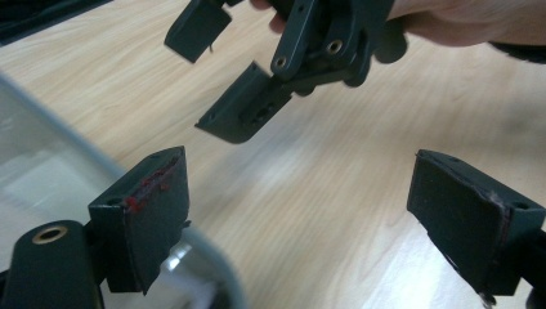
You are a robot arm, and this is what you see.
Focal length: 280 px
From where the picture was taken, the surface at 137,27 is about 0.376 metres away.
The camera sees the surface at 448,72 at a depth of 0.341 metres.
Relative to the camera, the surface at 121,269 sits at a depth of 0.064 metres.
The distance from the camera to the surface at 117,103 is 0.293 metres.
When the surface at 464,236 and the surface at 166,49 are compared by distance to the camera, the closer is the surface at 464,236.
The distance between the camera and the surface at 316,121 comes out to 0.287 metres.
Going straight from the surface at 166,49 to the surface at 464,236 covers 0.367 metres.
